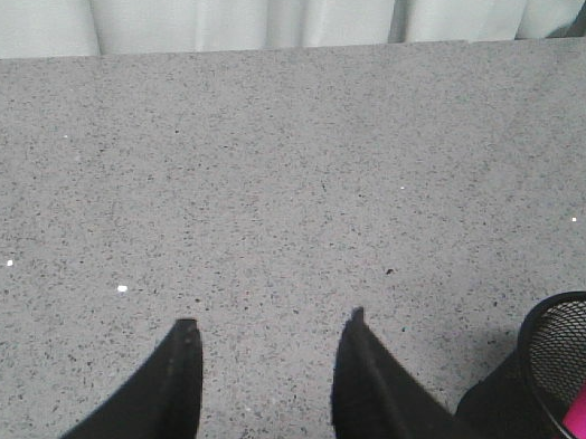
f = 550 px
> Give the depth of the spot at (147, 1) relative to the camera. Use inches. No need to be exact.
Approx. 19 in.
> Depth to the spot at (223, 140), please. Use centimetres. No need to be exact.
Approx. 45 cm.
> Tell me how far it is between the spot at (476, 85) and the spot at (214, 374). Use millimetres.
Approx. 387 mm.
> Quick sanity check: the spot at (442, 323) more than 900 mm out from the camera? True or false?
False.
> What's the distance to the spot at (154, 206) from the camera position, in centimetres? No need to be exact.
Approx. 39 cm.
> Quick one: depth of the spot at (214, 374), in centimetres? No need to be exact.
Approx. 32 cm.
